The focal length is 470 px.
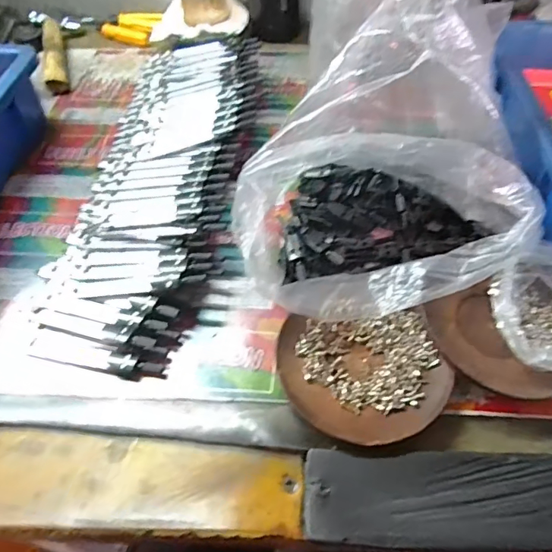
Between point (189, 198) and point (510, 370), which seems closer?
point (510, 370)

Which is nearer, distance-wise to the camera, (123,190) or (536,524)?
(536,524)

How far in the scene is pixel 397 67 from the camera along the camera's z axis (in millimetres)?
334

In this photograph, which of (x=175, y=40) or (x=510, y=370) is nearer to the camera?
(x=510, y=370)

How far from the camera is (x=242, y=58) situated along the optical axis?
19.85 inches

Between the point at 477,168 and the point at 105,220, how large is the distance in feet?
1.001

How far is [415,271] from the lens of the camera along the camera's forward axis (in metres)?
0.330

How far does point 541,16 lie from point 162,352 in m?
0.599

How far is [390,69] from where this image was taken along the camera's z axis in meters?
0.335

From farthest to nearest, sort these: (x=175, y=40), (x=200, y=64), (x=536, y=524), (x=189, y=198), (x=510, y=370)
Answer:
(x=175, y=40)
(x=200, y=64)
(x=189, y=198)
(x=510, y=370)
(x=536, y=524)

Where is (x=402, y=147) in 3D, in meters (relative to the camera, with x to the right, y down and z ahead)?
(0.089, -0.090, 0.324)

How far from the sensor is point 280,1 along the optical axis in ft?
1.829

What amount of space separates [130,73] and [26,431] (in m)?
0.423

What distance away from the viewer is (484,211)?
1.167 ft

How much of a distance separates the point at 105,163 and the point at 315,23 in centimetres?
23.8

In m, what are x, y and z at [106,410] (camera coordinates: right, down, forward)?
(-0.110, 0.087, 0.319)

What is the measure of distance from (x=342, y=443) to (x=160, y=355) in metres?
0.139

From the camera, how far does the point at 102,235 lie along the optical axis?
39.5 centimetres

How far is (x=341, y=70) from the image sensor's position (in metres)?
0.349

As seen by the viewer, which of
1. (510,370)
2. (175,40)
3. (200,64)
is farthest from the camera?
(175,40)

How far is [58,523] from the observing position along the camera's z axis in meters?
0.283

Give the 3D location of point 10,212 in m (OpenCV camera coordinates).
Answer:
(-0.241, -0.058, 0.444)

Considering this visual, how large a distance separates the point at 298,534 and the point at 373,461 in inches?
2.29
